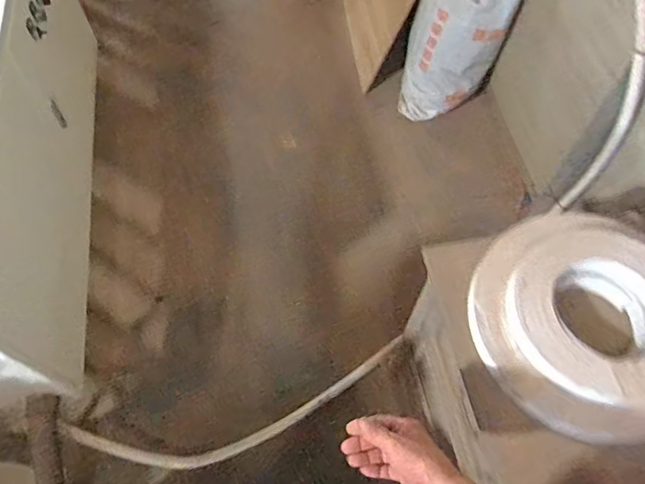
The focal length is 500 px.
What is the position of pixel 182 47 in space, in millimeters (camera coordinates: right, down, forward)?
(-609, -842, 2163)

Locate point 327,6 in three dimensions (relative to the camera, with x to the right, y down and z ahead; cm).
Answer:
(1.8, -107.4, 231.9)

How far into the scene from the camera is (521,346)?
0.761 m

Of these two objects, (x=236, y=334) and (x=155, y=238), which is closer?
(x=236, y=334)

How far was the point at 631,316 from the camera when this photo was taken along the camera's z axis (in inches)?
33.03

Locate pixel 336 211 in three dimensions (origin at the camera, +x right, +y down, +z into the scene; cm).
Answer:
(4.9, -10.8, 183.1)

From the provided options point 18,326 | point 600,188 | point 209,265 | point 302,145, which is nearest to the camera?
point 18,326

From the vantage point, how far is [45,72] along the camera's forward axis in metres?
1.117

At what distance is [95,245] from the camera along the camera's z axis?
1723 mm

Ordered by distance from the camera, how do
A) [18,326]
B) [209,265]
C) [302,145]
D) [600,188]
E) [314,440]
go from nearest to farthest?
[18,326], [600,188], [314,440], [209,265], [302,145]

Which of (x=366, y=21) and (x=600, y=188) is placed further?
(x=366, y=21)

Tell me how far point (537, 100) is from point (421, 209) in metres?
0.503

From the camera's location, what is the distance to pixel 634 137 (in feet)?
3.893

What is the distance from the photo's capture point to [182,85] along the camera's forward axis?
83.38 inches

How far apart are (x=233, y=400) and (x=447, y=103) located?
130.5 cm

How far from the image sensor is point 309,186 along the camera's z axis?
6.031ft

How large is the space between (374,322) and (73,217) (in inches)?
35.56

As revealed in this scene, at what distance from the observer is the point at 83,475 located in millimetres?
1257

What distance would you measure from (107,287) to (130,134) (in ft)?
2.412

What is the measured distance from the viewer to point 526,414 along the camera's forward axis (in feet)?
2.516

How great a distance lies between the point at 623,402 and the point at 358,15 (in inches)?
72.40

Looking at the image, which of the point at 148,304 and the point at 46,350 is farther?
the point at 148,304

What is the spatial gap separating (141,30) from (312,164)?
1.073m
